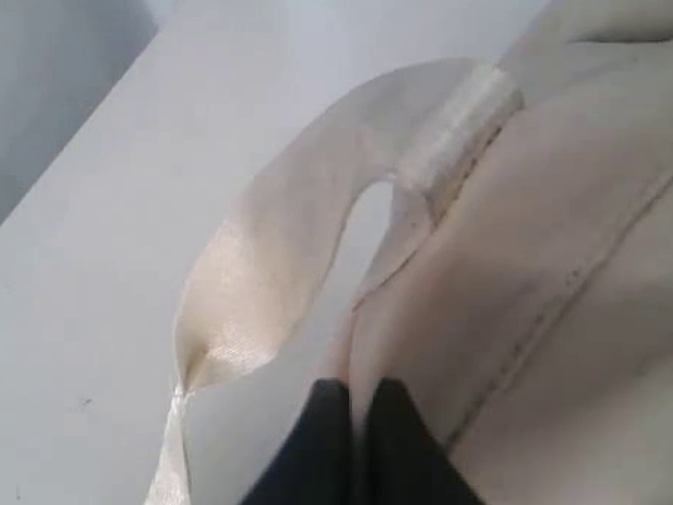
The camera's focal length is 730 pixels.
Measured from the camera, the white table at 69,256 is 43 centimeters away.
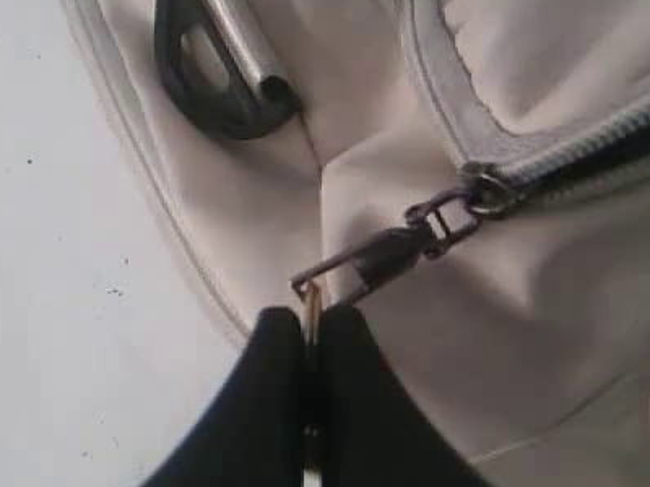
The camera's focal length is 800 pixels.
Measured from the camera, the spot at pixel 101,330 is 38 centimeters away.
